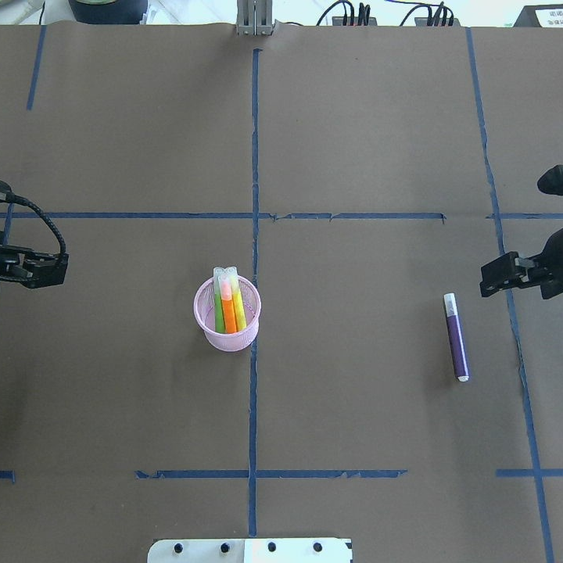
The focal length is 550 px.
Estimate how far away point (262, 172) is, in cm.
92.9
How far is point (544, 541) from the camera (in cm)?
73.1
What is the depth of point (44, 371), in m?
0.80
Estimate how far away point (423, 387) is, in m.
0.80
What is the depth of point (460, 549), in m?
0.73
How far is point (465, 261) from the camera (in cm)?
87.3
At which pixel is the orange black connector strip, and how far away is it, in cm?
(345, 20), 113.3 cm
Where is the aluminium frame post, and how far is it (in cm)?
(252, 17), 99.2 cm
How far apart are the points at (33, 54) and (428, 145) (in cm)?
74.2
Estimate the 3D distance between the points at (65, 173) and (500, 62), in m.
0.81
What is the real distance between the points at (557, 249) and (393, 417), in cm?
32.5
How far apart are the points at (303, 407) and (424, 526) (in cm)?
22.3
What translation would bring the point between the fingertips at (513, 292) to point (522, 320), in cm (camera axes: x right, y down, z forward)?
5.5, 4.6, 9.1
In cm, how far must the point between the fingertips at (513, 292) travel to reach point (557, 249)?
14.3
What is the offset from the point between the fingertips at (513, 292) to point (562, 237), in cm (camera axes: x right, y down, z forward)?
-0.9, -6.3, -14.2
